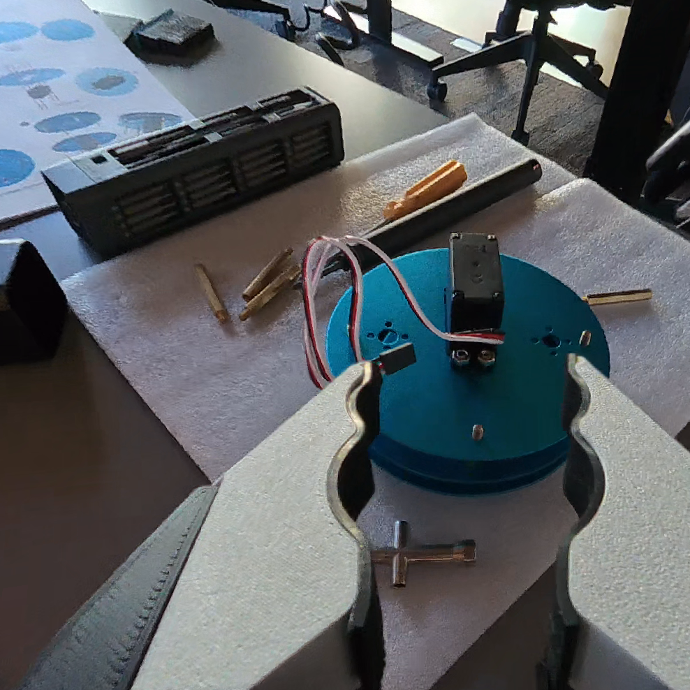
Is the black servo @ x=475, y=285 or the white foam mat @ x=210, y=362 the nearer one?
Between the white foam mat @ x=210, y=362 and the black servo @ x=475, y=285, the nearer to the camera turns out to be the black servo.
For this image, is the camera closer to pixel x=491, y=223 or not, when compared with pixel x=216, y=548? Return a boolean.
false
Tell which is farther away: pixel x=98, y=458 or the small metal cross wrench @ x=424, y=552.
Out of pixel x=98, y=458 and the small metal cross wrench @ x=424, y=552, the one further from the camera is pixel x=98, y=458.
